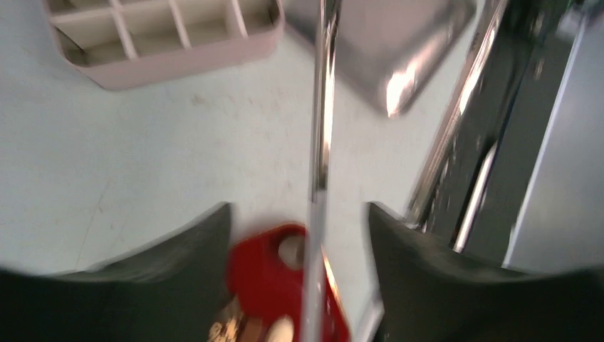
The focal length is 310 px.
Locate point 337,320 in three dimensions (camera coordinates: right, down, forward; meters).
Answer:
(0.035, 0.158, 0.324)

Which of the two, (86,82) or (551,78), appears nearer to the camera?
(86,82)

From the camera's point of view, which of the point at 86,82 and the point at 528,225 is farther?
the point at 528,225

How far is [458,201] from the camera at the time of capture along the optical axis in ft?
1.206

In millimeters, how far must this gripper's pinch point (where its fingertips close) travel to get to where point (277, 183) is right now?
176

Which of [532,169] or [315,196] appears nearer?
[315,196]

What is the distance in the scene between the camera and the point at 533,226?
38.6 centimetres

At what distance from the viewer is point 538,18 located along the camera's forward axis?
39.0 centimetres

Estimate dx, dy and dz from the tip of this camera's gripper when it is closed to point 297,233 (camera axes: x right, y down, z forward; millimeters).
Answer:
(-5, 45, 165)

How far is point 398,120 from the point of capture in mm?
355

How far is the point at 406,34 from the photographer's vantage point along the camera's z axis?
1.174ft

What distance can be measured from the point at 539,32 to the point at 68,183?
1.866 ft

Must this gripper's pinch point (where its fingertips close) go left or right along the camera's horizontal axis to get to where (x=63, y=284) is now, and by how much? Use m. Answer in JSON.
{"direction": "left", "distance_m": 0.032}

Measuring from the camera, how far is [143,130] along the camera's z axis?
29.7 centimetres

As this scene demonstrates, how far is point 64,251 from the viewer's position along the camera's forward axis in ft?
0.920

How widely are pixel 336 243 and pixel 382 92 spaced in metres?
0.178

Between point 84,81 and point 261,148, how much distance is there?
0.581ft

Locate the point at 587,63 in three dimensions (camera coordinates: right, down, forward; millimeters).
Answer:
(383, -146, 410)

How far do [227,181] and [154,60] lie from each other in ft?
0.418

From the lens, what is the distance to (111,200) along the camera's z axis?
290mm

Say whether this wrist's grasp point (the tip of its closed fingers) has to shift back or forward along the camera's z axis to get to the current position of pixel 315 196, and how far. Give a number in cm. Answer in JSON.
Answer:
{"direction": "forward", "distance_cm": 18.2}

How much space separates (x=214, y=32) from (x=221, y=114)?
0.274 feet

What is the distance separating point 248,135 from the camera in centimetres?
31.8

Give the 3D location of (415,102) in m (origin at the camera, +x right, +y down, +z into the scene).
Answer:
(0.131, -0.082, 0.359)

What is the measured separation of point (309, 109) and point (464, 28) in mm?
224
